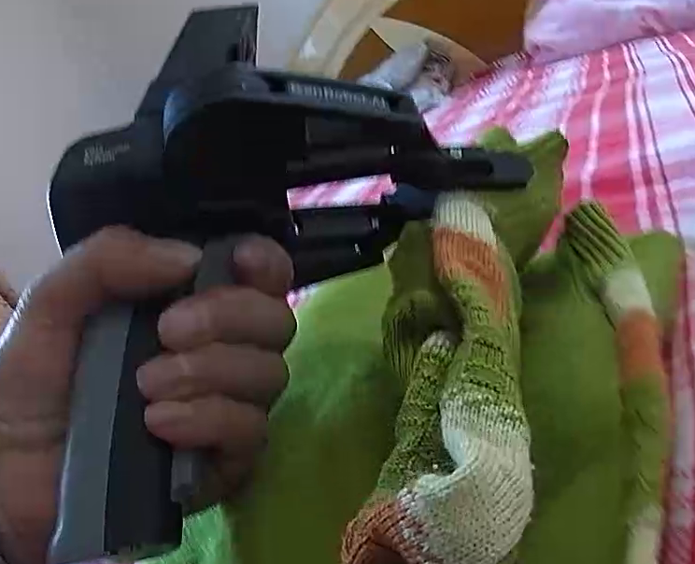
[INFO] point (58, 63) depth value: 203 centimeters
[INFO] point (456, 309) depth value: 14 centimeters
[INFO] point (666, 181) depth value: 36 centimeters
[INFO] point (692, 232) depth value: 29 centimeters
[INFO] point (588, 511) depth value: 13 centimeters
